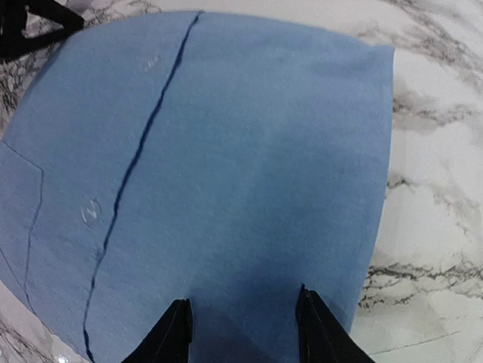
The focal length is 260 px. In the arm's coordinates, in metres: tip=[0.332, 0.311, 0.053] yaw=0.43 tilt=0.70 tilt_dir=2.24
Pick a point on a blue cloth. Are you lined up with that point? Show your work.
Blue cloth: at (252, 200)
Spot straight below the gripper: (246, 299)
Gap right in the image ≈ 0.003 m
Gap up in the image ≈ 0.048 m
Image right, in the arm's axes = (cos(yaw), sin(yaw)) = (cos(0.43), sin(0.43)) = (0.909, 0.417)
Image up, in the arm's axes = (-sin(yaw), cos(yaw)) = (-0.417, 0.909)
Move = gap right * image right + gap up * image up = 0.003 * (0.909, 0.417) + 0.048 * (-0.417, 0.909) = (-0.017, 0.045) m
New position = tip + move = (0.332, 0.311) + (-0.017, 0.045) = (0.315, 0.356) m
Length of the move = sqrt((-0.017)^2 + 0.045^2) = 0.048 m
Lined up (within 0.02 m)? 0.048 >= 0.02, so no
